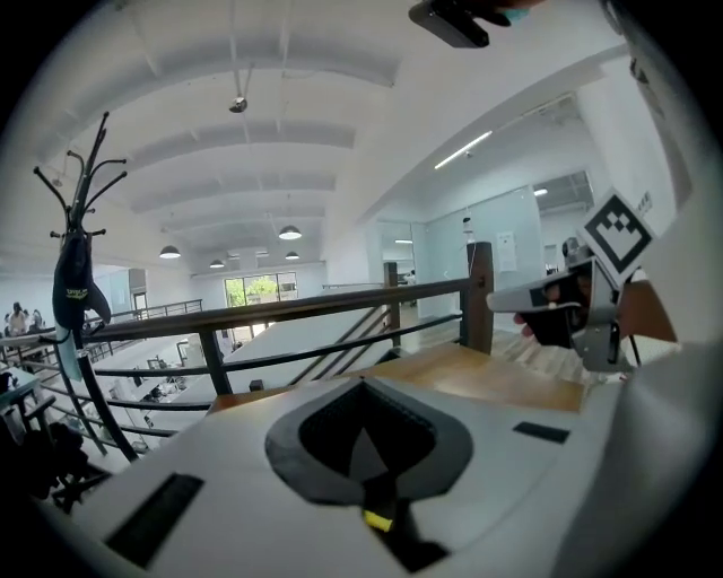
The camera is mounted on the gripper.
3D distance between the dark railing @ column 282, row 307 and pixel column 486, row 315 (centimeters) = 139
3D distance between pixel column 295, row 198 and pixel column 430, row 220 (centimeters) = 384
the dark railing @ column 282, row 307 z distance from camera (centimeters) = 59
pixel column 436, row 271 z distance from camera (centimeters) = 406
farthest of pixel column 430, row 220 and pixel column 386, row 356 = pixel column 430, row 220
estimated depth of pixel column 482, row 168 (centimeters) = 234
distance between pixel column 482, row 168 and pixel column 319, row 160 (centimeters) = 339
